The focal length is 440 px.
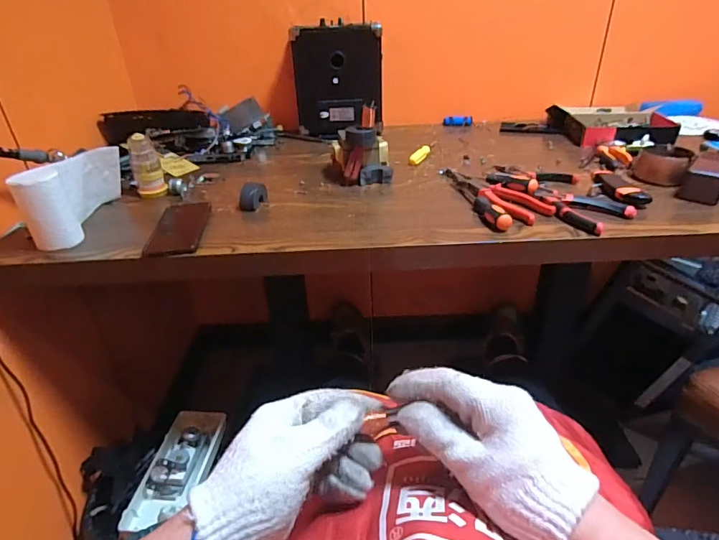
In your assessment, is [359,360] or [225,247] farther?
[359,360]

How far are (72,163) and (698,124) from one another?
4.182 ft

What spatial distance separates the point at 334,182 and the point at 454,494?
24.07 inches

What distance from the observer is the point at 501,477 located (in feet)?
0.94

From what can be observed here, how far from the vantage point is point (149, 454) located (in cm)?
87.2

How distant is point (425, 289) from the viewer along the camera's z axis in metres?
1.40

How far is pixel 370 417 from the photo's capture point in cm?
33.7

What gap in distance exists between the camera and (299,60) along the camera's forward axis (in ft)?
3.19

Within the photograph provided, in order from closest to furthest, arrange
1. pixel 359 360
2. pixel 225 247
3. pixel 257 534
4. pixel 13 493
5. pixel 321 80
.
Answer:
1. pixel 257 534
2. pixel 225 247
3. pixel 13 493
4. pixel 321 80
5. pixel 359 360

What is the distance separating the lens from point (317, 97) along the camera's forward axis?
1017 millimetres

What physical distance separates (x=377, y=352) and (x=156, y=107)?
0.84m

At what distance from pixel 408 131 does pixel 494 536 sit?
3.207 feet

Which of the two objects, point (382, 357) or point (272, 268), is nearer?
point (382, 357)

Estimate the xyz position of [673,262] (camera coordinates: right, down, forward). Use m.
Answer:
(0.868, -0.021, 1.225)

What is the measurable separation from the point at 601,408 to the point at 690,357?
25.2cm

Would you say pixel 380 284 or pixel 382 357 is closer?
pixel 382 357

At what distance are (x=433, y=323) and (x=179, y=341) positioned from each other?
73.4 cm

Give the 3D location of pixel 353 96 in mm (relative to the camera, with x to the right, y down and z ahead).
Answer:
(-14, -403, 1030)

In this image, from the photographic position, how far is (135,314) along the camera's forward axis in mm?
1086

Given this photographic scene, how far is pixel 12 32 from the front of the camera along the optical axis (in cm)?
68.9

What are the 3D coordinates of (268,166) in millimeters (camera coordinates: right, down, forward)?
(-195, -221, 943)

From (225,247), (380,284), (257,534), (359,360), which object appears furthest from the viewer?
(380,284)

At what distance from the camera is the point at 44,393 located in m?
0.80
